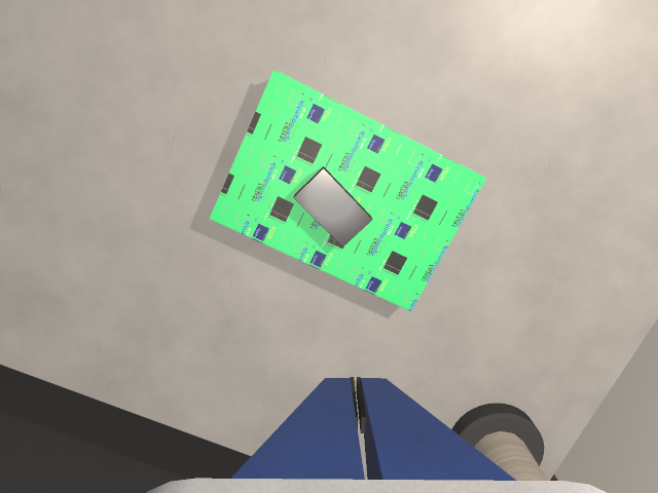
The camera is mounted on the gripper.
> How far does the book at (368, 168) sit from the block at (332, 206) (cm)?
4.4 cm
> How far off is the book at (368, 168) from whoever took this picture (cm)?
37.8 cm
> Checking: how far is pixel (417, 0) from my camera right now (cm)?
37.2 cm
